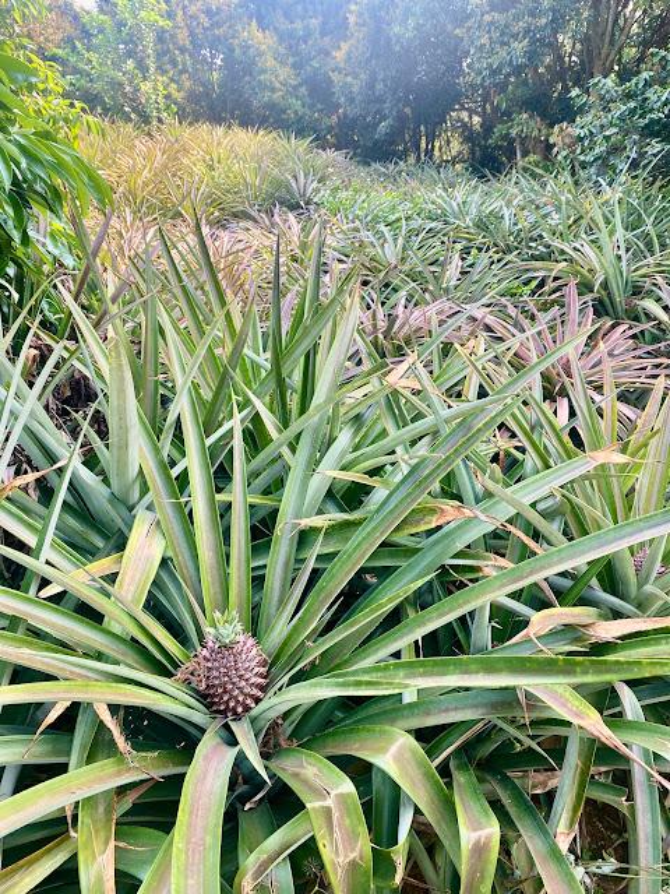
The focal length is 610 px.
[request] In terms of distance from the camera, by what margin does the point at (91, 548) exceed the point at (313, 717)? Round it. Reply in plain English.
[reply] Measured from the camera, the point at (91, 548) sits behind the point at (313, 717) by 18 centimetres.
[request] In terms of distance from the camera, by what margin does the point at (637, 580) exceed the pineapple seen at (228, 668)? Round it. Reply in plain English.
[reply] Measured from the camera, the point at (637, 580) sits behind the pineapple seen at (228, 668) by 19 centimetres.
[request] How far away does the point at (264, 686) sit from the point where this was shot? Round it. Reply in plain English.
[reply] The point at (264, 686) lies at roughly 72 centimetres from the camera.
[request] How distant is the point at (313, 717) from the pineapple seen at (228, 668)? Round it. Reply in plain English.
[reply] The pineapple seen at (228, 668) and the point at (313, 717) sit about 15 centimetres from each other.
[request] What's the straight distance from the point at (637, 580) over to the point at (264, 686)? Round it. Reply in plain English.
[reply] The segment joining the point at (637, 580) and the point at (264, 686) has a length of 54 centimetres.
